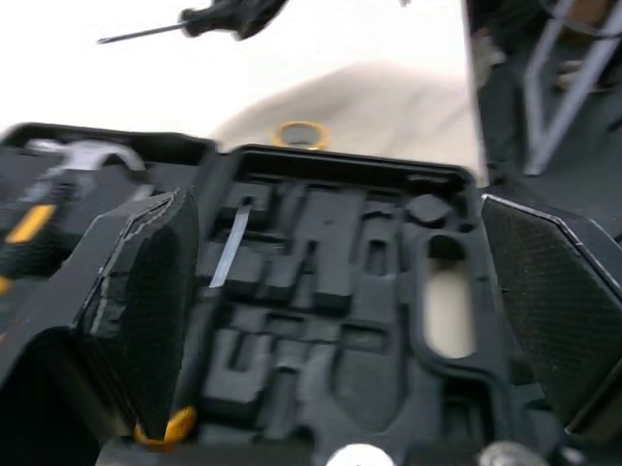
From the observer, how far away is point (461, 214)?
0.285m

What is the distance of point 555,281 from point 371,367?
162 millimetres

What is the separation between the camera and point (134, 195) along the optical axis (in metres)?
0.283

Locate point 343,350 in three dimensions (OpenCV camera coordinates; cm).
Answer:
(1.8, 6.5, 22.7)

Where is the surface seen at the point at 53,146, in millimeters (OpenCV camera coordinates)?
(-200, -67, 317)

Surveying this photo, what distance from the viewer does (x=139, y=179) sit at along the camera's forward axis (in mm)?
291

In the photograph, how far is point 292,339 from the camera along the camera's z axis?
233mm

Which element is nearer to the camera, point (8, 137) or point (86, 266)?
point (86, 266)

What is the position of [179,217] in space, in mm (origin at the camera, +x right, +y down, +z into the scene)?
(-26, -3, 82)

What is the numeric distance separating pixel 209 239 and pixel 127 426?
0.209 meters

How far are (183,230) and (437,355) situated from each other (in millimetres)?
164

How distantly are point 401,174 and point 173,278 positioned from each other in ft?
0.823

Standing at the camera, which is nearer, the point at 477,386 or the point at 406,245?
the point at 477,386

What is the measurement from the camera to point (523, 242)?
82mm

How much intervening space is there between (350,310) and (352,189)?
10.6cm

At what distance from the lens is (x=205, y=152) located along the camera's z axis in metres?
0.313

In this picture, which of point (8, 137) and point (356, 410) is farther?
point (8, 137)

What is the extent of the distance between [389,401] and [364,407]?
0.014m

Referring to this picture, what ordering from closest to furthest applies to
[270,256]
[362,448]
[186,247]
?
[362,448] < [186,247] < [270,256]

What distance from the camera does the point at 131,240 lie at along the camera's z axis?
0.065 meters

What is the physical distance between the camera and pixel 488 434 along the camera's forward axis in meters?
0.190

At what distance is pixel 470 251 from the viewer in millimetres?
251

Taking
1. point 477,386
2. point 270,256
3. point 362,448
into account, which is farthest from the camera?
point 270,256
